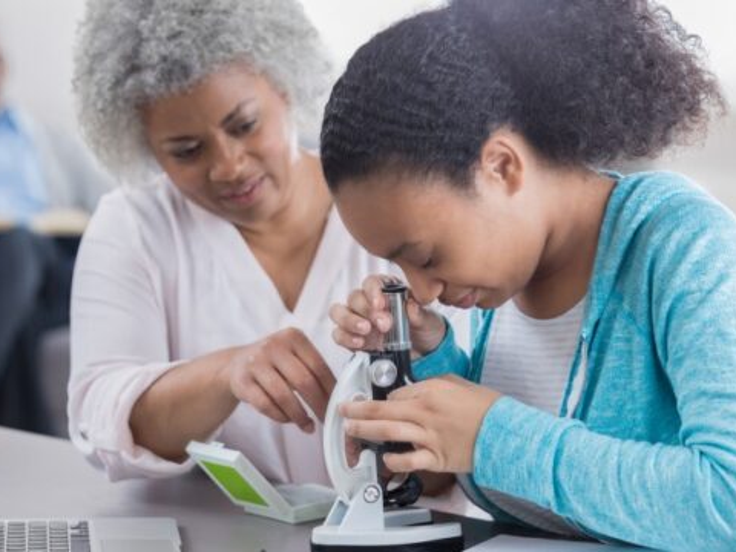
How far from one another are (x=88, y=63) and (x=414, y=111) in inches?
28.2

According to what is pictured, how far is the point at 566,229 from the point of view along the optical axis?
47.1 inches

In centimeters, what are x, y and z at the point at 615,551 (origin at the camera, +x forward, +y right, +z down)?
(112, 21, 24)

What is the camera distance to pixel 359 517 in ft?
3.83

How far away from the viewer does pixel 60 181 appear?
15.4 ft

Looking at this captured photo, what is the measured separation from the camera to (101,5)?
1671 millimetres

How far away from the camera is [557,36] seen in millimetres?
1152

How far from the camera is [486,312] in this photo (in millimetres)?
1358

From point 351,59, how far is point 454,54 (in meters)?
0.10

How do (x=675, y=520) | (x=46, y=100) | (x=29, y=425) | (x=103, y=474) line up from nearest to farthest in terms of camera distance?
1. (x=675, y=520)
2. (x=103, y=474)
3. (x=29, y=425)
4. (x=46, y=100)

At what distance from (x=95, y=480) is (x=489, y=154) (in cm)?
71

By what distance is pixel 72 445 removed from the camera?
1.72m

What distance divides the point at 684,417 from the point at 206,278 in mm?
843

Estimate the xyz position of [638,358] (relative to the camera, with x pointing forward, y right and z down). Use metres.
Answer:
(1.13, 0.23, 0.07)

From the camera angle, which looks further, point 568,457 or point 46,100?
point 46,100

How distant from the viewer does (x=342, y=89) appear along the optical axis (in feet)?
3.81

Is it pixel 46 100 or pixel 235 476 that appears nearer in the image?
pixel 235 476

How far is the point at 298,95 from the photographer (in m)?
1.68

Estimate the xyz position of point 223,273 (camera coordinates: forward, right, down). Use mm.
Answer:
(1732, -193, -3)

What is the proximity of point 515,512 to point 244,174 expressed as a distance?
1.88ft

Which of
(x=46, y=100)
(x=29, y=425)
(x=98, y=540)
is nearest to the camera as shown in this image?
(x=98, y=540)

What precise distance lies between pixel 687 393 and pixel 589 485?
11 cm

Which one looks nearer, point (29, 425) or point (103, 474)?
point (103, 474)
